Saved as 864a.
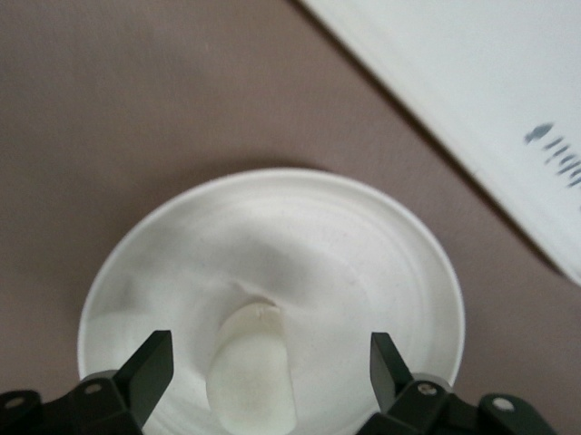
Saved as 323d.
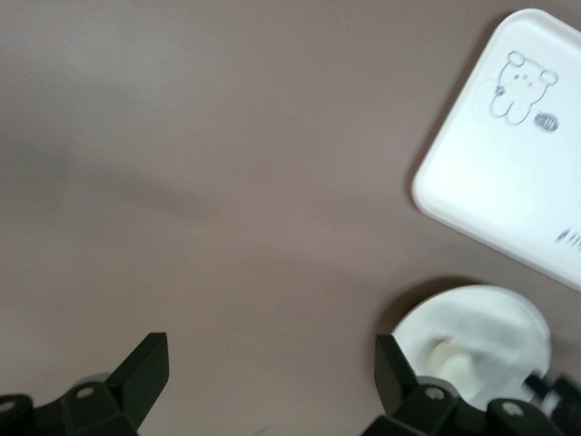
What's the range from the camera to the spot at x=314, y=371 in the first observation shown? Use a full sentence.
The distance from the camera to the spot at x=314, y=371 in the first observation shown is 19.8 cm.
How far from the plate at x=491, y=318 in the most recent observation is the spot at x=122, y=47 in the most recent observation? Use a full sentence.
Going straight from the spot at x=122, y=47 in the most recent observation to the plate at x=491, y=318 in the most recent observation covers 49.2 cm.
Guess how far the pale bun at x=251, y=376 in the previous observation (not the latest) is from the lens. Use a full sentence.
The distance between the lens and the pale bun at x=251, y=376 in the previous observation (not the latest) is 14.7 cm.
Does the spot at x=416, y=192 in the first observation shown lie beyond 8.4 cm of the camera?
Yes.
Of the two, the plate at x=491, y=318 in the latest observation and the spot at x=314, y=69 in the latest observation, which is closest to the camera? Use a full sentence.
Of the plate at x=491, y=318 in the latest observation and the spot at x=314, y=69 in the latest observation, the camera is closer to the spot at x=314, y=69 in the latest observation.
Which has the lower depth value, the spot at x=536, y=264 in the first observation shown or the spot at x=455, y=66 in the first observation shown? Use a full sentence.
In the depth comparison of the spot at x=536, y=264 in the first observation shown and the spot at x=455, y=66 in the first observation shown, the closer one is the spot at x=455, y=66 in the first observation shown.
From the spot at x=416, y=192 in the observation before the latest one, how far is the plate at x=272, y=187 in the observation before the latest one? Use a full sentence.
In the real scene, the spot at x=416, y=192 in the observation before the latest one and the plate at x=272, y=187 in the observation before the latest one are separated by 8.0 cm, point to point.
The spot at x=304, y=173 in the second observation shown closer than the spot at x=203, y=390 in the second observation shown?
Yes.
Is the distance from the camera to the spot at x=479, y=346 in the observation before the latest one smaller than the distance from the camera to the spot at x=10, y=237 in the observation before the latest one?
No.
